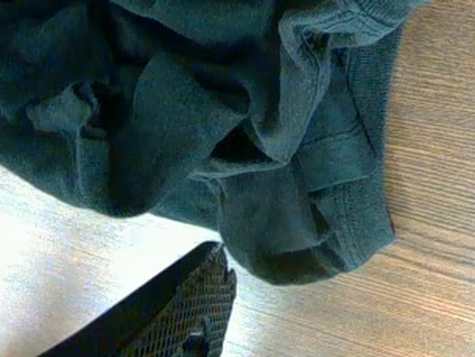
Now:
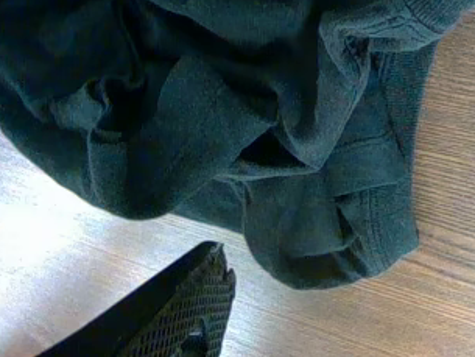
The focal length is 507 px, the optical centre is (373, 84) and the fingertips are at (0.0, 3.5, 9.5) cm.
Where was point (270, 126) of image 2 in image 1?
[239, 123]
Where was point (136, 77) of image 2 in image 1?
[115, 78]
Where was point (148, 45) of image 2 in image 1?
[123, 48]
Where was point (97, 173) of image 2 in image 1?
[84, 170]
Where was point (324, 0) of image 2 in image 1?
[286, 0]
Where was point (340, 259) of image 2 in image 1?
[318, 255]
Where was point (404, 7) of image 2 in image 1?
[352, 1]
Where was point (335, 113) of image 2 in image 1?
[297, 107]
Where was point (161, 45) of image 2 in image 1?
[134, 48]
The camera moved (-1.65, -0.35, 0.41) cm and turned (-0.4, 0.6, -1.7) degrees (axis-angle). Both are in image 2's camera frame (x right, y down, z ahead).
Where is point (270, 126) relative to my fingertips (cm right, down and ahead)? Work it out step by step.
Match in image 1: (239, 123)
Lens distortion: small
Corrected for the turn = (239, 123) rotated by (0.4, -0.6, 1.7) degrees = (232, 115)
Disparity in x = 232 - 270 = -38 px
Pixels from centre = 232 - 373 = -141 px
Depth = (focal length * move right - pixels from centre * move ahead) / disparity = (507 * (-1.65) - (-141) * 0.41) / (-38) = (-836.55 - (-57.81)) / (-38) = -778.74 / (-38) = 20.5 cm
Right of the camera = (x - centre x) * depth / focal length = (270 - 373) * 20.5 / 507 = -4.2 cm
Down from the camera = (y - centre y) * depth / focal length = (126 - 84) * 20.5 / 507 = 1.7 cm
Offset = (right, down, depth) - fingertips = (-4.2, 1.7, 20.5) - (0.0, 3.5, 9.5) = (-4.2, -1.8, 11.0) cm
If I closed now, would that point be between the fingertips? no
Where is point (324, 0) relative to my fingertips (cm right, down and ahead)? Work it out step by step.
Match in image 1: (286, 0)
Lens distortion: small
Corrected for the turn = (286, 0) rotated by (0.4, -0.6, 1.7) degrees = (283, -6)
Disparity in x = 283 - 324 = -41 px
Pixels from centre = 283 - 373 = -90 px
Depth = (focal length * move right - pixels from centre * move ahead) / disparity = (507 * (-1.65) - (-90) * 0.41) / (-41) = (-836.55 - (-36.9)) / (-41) = -799.65 / (-41) = 19.5 cm
Right of the camera = (x - centre x) * depth / focal length = (324 - 373) * 19.5 / 507 = -1.9 cm
Down from the camera = (y - centre y) * depth / focal length = (0 - 84) * 19.5 / 507 = -3.2 cm
Offset = (right, down, depth) - fingertips = (-1.9, -3.2, 19.5) - (0.0, 3.5, 9.5) = (-1.9, -6.7, 10.0) cm
If I closed now, would that point be between the fingertips? no
